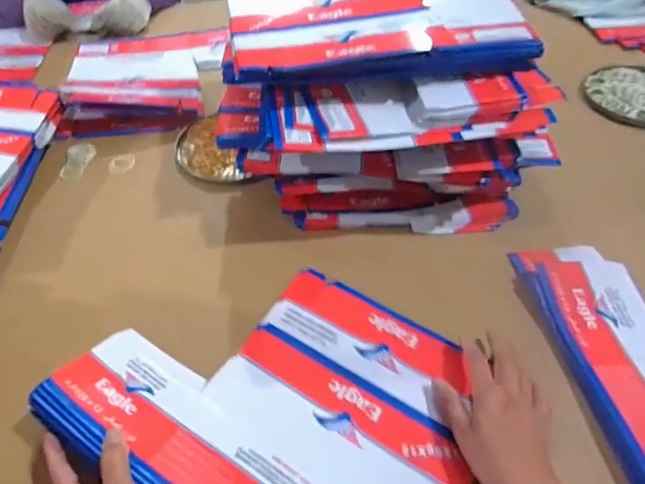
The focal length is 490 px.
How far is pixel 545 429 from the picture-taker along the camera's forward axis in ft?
1.577

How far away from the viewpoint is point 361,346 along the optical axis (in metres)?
0.548

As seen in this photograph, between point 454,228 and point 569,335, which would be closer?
point 569,335

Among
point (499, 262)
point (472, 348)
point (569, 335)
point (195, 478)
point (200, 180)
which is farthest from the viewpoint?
point (200, 180)

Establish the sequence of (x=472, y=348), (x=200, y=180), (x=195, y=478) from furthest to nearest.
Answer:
(x=200, y=180)
(x=472, y=348)
(x=195, y=478)

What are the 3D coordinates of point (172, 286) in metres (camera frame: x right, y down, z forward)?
(-0.188, 0.054, 0.601)

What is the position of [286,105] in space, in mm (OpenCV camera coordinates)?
(-43, -156, 543)

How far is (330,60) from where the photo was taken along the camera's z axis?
0.510 meters

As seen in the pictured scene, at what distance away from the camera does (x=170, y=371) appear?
48.2 cm

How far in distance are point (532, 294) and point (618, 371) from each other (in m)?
0.104

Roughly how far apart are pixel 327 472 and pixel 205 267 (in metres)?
0.283

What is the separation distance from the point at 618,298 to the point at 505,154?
198mm

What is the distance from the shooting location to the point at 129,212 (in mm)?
669

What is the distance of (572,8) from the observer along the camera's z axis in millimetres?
1016

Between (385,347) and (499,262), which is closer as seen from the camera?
(385,347)

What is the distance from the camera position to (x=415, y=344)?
1.805ft

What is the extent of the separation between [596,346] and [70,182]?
2.283 feet

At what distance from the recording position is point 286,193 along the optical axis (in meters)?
0.645

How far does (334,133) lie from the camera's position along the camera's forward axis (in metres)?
0.520

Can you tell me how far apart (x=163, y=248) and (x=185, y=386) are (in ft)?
0.724

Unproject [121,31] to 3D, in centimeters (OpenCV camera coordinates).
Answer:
(-42.0, -44.0, 94.2)

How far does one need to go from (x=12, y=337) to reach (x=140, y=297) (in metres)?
0.144

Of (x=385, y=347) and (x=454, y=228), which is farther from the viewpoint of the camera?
(x=454, y=228)
